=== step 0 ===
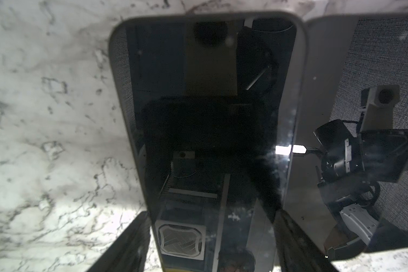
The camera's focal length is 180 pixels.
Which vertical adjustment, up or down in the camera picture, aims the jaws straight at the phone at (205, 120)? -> up
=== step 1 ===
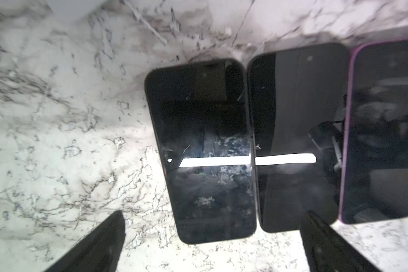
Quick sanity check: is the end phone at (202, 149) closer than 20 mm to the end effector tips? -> no
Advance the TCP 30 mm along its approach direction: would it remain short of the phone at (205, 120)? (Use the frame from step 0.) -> no
